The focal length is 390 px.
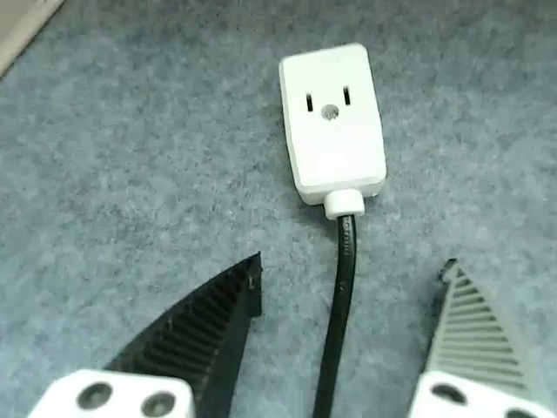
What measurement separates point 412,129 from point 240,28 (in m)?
0.086

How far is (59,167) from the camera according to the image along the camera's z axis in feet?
0.534

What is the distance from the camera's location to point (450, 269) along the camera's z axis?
114 mm

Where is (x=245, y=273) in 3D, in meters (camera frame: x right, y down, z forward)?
(-0.010, 0.019, 0.118)

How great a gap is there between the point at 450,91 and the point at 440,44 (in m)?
0.021

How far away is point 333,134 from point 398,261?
4.7 cm

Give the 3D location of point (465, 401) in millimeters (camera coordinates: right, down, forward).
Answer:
(34, 35, 71)

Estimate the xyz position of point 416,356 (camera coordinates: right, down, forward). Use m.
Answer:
(0.042, 0.044, 0.120)

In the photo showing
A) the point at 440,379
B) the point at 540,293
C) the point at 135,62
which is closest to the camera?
the point at 440,379

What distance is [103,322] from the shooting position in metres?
0.139

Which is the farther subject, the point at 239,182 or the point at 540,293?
the point at 239,182

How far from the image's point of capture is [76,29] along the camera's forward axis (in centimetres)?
18.6

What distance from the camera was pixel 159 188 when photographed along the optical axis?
0.500 ft

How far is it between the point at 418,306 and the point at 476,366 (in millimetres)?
42

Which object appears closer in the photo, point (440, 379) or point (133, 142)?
point (440, 379)

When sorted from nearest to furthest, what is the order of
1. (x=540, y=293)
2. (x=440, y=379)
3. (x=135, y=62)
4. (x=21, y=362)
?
1. (x=440, y=379)
2. (x=540, y=293)
3. (x=21, y=362)
4. (x=135, y=62)

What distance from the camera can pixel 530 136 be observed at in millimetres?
135

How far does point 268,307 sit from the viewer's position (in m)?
0.132

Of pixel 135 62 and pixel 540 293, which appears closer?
pixel 540 293

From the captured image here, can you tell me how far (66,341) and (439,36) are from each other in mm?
179

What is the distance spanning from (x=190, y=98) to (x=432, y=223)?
106mm

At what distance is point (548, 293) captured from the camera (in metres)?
0.119

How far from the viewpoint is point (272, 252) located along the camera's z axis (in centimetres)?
13.7
